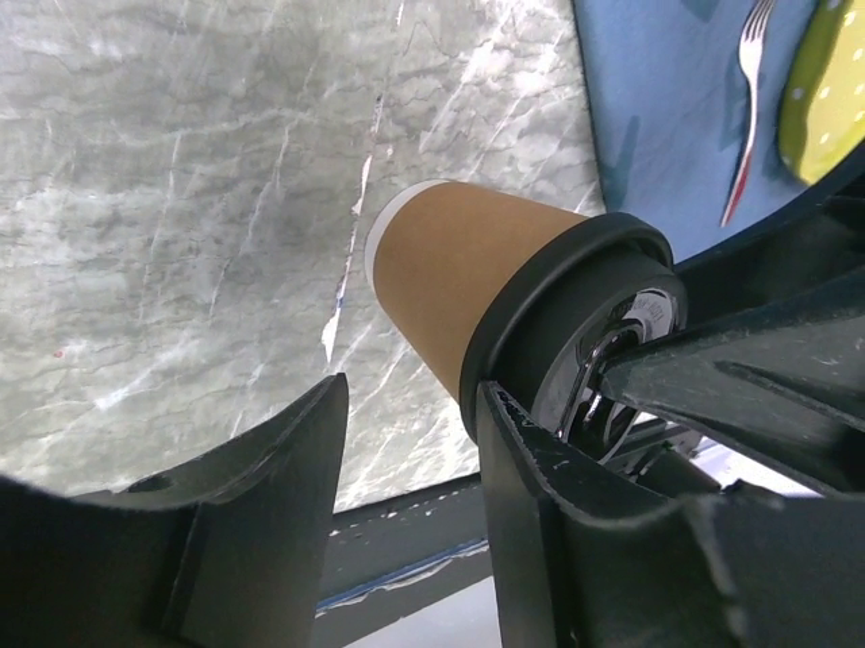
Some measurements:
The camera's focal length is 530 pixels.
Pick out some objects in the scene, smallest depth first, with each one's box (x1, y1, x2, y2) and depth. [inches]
blue placemat: [574, 0, 816, 261]; 10.2 in
fork: [720, 0, 776, 227]; 11.4 in
yellow green container: [778, 0, 865, 184]; 14.0 in

